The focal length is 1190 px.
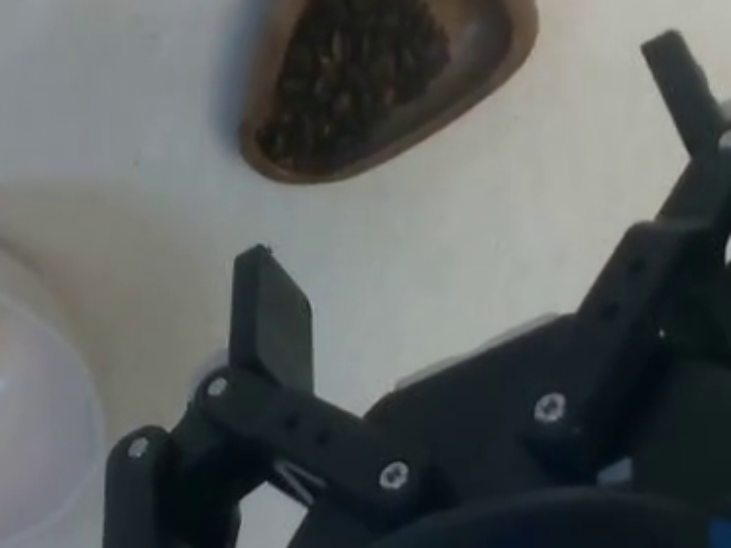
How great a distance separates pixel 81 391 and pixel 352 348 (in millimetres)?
107

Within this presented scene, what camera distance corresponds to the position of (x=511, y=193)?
403mm

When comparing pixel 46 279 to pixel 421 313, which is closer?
pixel 46 279

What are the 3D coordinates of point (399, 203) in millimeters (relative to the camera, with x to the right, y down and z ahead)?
(11, -23, 399)

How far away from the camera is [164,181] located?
38.2 centimetres

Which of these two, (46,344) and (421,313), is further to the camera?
(421,313)

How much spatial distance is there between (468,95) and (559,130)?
5.0cm

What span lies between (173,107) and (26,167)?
0.167 ft

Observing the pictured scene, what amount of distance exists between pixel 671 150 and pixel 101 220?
7.39 inches

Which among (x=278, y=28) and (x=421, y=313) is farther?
(x=421, y=313)

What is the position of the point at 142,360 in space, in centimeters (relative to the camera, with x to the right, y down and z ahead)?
(-8.0, 3.1, 42.2)

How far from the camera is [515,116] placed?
38.7cm

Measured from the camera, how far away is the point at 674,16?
0.375 m

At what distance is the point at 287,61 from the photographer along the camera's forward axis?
0.348 meters

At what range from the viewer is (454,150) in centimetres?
39.0

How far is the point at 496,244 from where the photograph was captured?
0.414m

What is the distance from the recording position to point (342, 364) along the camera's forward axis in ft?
1.431

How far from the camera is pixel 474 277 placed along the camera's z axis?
16.59 inches

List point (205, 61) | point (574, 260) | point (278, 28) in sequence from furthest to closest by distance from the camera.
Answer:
point (574, 260) > point (205, 61) > point (278, 28)

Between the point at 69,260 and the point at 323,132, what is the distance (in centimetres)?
9.8

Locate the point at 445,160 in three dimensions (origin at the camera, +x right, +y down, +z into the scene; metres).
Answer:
(0.026, -0.037, 0.392)

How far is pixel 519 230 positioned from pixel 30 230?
0.537 feet

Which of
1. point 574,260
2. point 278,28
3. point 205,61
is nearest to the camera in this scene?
point 278,28
